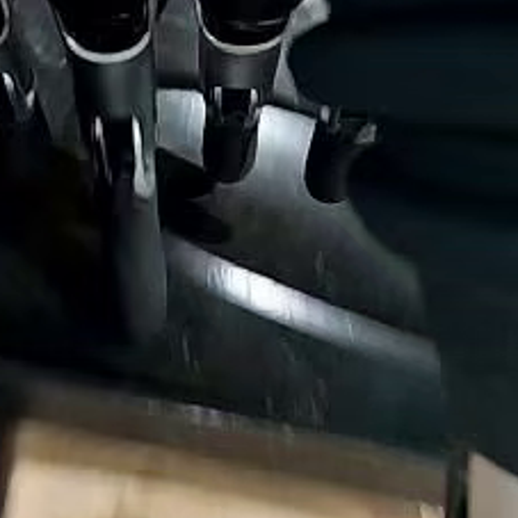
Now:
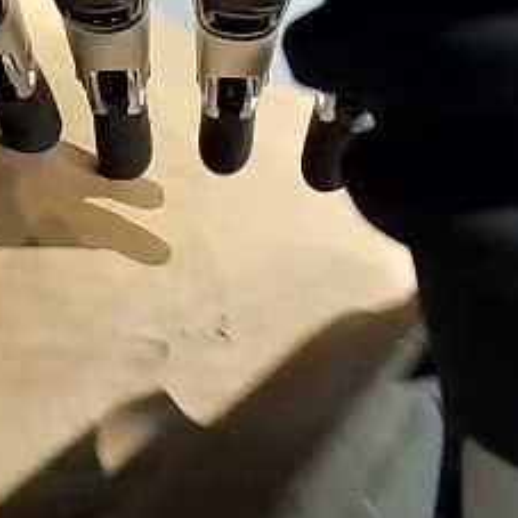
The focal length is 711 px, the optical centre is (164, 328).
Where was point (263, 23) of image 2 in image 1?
on the gripper
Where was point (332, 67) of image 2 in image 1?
on the gripper
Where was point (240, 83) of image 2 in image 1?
on the gripper
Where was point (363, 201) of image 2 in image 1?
on the gripper
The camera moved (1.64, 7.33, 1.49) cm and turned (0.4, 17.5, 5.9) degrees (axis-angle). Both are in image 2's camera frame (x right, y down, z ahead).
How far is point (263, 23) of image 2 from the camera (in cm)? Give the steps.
In image 1: it moves with the camera, so can't triangulate
Depth by eye ≈ 12.6 cm
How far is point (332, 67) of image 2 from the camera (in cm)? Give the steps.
In image 1: it moves with the camera, so can't triangulate
Depth by eye ≈ 6.2 cm
